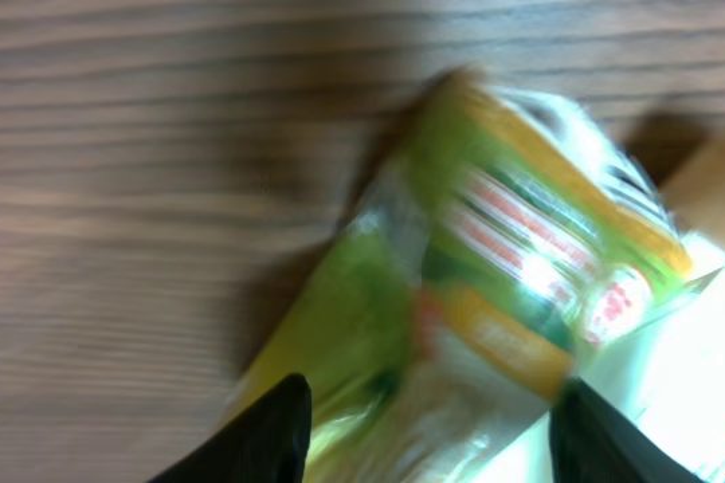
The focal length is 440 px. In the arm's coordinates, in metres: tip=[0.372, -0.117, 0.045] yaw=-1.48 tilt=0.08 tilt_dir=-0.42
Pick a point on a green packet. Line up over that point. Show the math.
Green packet: pixel (506, 256)
Where the gripper would land: (419, 397)
Gap right in the image: about 0.016 m
Gap up in the image: about 0.035 m
Image right, in the arm's axes = (cos(yaw), sin(yaw)) = (cos(-1.48), sin(-1.48)) = (0.091, -0.996)
Image up, in the arm's axes = (-sin(yaw), cos(yaw)) = (0.996, 0.091)
Move = gap right * image right + gap up * image up = 0.016 * (0.091, -0.996) + 0.035 * (0.996, 0.091) = (0.036, -0.013) m
Goal = tip + move = (0.372, -0.117) + (0.036, -0.013) = (0.408, -0.130) m
Distance to move = sqrt(0.036^2 + (-0.013)^2) = 0.038 m
Lined up before the move (within 0.02 m)? 0.038 >= 0.02, so no
